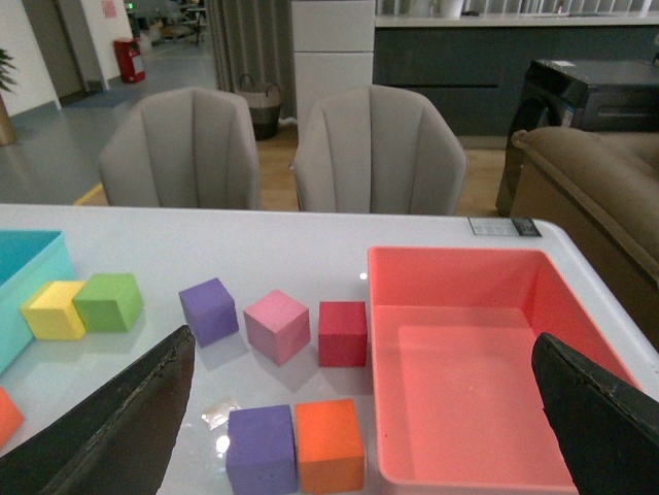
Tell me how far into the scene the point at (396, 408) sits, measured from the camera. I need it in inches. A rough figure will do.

Roughly 19 inches

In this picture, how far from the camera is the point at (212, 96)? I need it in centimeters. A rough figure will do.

Roughly 109 centimeters

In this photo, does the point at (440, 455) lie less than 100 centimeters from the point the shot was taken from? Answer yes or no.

Yes

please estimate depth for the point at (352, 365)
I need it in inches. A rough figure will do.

Roughly 21 inches

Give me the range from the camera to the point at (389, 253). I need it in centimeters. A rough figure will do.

Roughly 59 centimeters

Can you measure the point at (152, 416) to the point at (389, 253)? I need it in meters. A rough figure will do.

Roughly 0.52 meters

